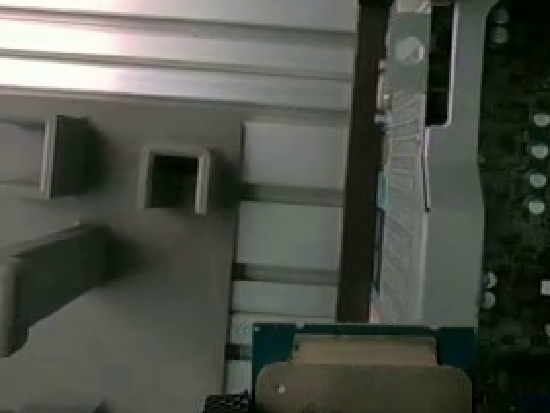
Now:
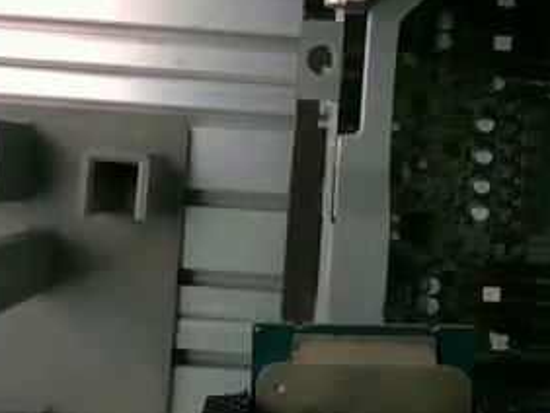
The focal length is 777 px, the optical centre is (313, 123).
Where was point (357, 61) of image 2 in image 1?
[443, 53]
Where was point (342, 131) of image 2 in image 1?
[430, 122]
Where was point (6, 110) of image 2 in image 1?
[60, 104]
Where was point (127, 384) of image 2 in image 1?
[182, 379]
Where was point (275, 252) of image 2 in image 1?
[330, 246]
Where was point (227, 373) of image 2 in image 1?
hidden
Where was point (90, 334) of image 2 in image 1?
[145, 328]
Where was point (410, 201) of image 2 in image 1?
hidden
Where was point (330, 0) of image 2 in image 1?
out of view
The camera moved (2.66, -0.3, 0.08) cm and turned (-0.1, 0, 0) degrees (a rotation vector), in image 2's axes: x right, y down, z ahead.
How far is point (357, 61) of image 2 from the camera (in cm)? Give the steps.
Match in image 1: (443, 53)
Lens distortion: small
Without the rotation = (443, 53) rotated by (0.1, 0, 0) degrees = (443, 52)
Shift in x = 443 − 357 = 86 px
Pixels from centre = 443 − 313 = 130 px
Depth = (focal length × move right − pixels from centre × move ahead) ÷ shift = (777 × 2.66 − 130 × 0.08) ÷ 86 = (2066.82 − 10.4) ÷ 86 = 2056.42 ÷ 86 = 23.9 cm
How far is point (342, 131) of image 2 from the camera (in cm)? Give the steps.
Match in image 1: (430, 122)
Lens distortion: small
Without the rotation = (430, 122) rotated by (0.1, 0, 0) degrees = (430, 121)
Shift in x = 430 − 342 = 88 px
Pixels from centre = 430 − 313 = 117 px
Depth = (focal length × move right − pixels from centre × move ahead) ÷ shift = (777 × 2.66 − 117 × 0.08) ÷ 88 = (2066.82 − 9.36) ÷ 88 = 2057.46 ÷ 88 = 23.4 cm
